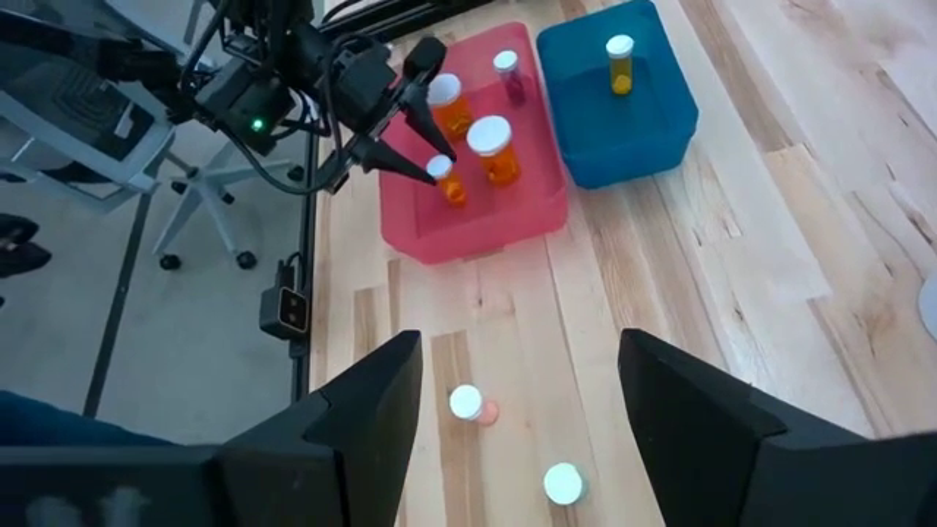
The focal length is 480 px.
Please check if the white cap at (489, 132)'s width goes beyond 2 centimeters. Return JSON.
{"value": true}
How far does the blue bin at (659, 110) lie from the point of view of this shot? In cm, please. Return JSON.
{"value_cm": 51.5}
